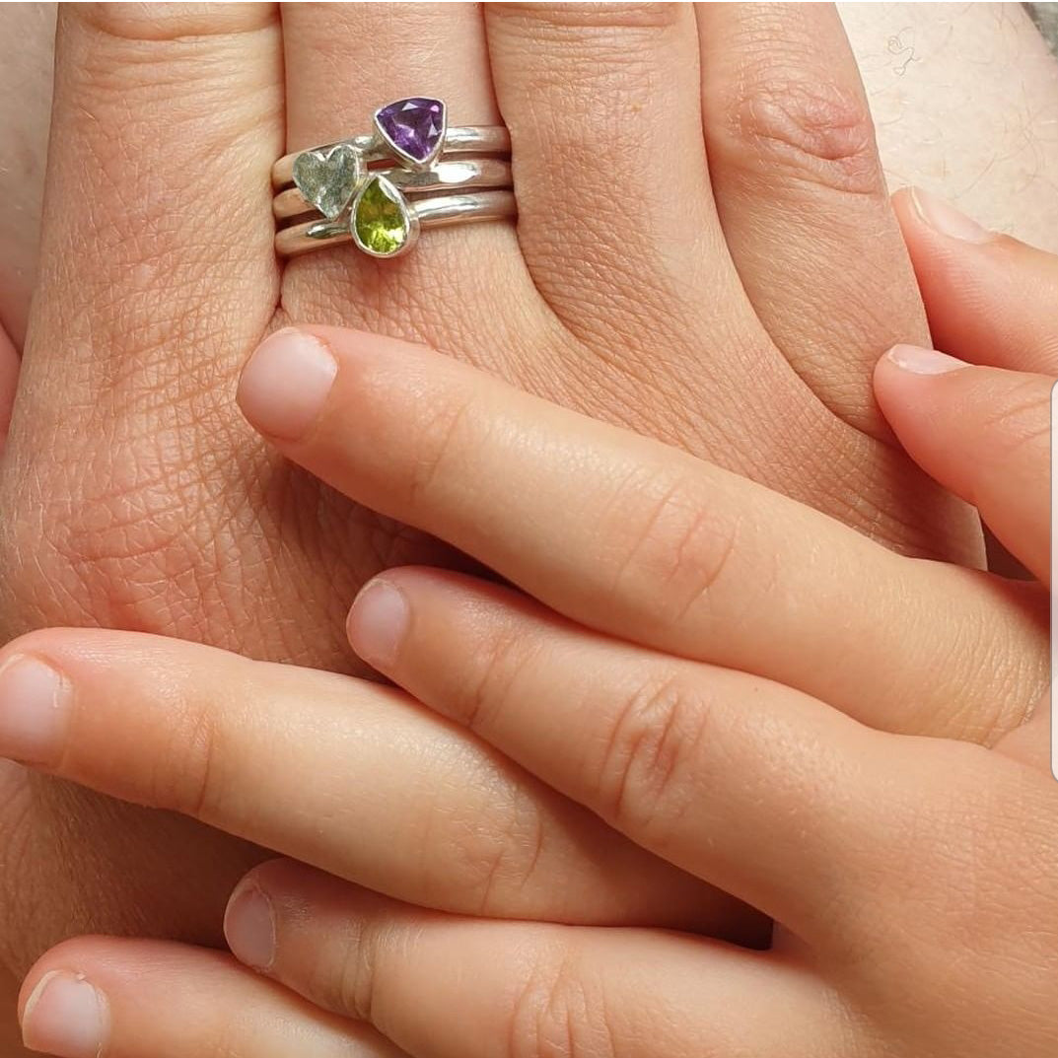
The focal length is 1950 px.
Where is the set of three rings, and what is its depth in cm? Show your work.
Pixel: (392, 181)
Opposite edges: (274, 211), (509, 154)
Size in pixels = √((509 - 274)² + (211 - 154)²) = 242 px
Real size ≈ 2.0 cm
Distance = focal length × real size / size in pixels = 1950 × 2.0 / 242 = 16.1 cm
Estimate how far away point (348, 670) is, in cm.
16.9
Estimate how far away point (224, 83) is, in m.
0.170
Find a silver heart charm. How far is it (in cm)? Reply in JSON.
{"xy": [329, 176], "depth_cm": 16.3}
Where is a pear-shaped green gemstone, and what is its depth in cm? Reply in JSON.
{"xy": [380, 218], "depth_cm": 16.2}
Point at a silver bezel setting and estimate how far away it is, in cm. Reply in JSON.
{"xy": [404, 216], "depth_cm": 16.2}
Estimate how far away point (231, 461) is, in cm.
16.6
